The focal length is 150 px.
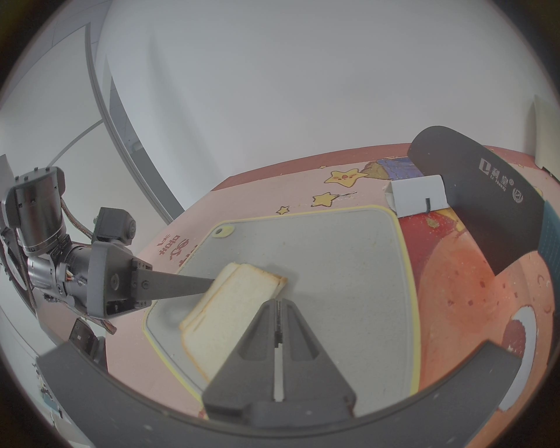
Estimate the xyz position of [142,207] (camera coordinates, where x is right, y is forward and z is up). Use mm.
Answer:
(-424, 365, 51)

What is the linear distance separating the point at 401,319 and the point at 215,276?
0.541 ft

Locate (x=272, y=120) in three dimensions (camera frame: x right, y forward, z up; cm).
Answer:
(-2.1, 36.9, 28.7)

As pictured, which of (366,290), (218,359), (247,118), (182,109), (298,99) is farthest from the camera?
(182,109)

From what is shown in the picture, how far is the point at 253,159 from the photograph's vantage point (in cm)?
49.4

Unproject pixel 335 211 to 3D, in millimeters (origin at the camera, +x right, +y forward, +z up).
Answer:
(61, 162, 15)

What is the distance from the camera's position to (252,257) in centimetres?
15.5

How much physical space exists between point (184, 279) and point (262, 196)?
0.670 ft

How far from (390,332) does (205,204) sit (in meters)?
0.465

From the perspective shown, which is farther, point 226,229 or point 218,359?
point 226,229

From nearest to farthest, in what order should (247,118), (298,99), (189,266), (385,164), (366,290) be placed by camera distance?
(366,290) → (189,266) → (385,164) → (298,99) → (247,118)

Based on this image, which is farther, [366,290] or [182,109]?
[182,109]

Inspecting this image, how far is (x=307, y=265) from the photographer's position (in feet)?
0.394

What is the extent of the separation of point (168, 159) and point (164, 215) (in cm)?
60.4

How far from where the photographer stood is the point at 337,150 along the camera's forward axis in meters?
0.347

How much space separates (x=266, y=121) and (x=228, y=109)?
0.485 ft

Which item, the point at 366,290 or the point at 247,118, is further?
the point at 247,118

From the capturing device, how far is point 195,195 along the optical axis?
869 mm

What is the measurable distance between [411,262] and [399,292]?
28mm

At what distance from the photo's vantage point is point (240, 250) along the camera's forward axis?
17.2cm

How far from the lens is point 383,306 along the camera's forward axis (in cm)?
7.2

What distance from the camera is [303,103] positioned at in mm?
304

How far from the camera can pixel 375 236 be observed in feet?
0.373
